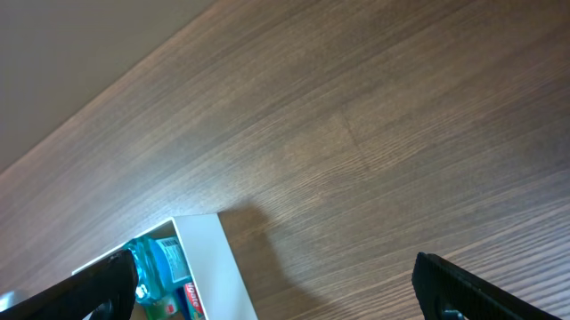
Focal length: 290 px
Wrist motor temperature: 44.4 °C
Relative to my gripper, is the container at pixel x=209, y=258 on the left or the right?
Left, no doubt.
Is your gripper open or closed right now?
Your gripper is open, with its two dark fingers spread wide apart.
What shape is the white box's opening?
Rectangular
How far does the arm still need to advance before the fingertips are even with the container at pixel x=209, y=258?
21.7 centimeters along the approach axis.
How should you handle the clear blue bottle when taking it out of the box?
Grip it gently and lift it straight up so it clears the side of the box.
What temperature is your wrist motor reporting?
Your wrist motor is reporting 44.4 °C.
